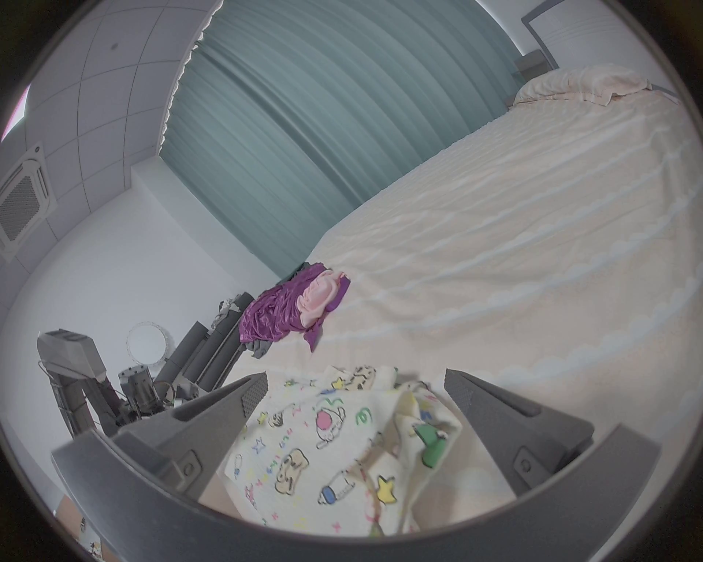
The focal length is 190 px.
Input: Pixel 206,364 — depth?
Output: Maybe 1.56 meters.
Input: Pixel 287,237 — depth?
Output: Maybe 2.05 meters.
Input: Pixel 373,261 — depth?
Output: Maybe 0.44 meters.
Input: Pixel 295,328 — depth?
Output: Maybe 0.43 meters.
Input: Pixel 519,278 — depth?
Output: Maybe 0.15 meters.
